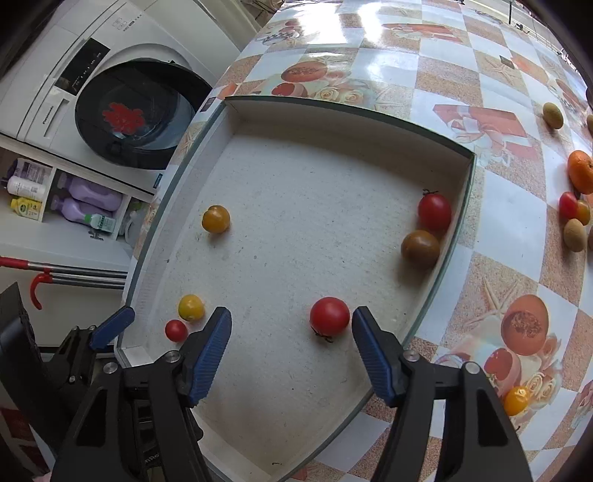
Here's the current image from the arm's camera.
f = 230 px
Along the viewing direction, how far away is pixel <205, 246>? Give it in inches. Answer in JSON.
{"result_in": 7.4}
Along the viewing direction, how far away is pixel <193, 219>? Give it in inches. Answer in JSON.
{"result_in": 7.9}
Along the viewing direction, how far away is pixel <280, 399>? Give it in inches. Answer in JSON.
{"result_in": 5.5}
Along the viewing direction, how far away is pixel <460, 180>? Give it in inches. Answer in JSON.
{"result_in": 4.4}
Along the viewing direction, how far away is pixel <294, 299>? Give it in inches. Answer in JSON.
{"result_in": 5.9}
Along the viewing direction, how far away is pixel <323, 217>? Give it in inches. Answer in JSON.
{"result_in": 5.9}
